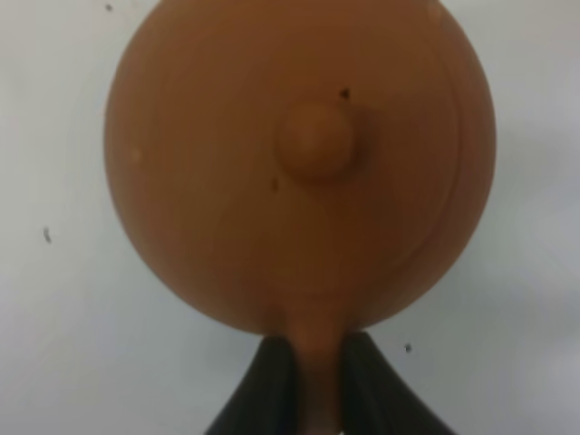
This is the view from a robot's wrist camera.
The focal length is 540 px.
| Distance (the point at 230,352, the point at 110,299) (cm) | 5.4 |
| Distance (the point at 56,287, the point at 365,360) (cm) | 15.9 |
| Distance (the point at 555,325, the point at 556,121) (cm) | 9.4 |
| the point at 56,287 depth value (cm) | 21.9 |
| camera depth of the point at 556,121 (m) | 0.249 |
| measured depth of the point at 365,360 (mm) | 101 |
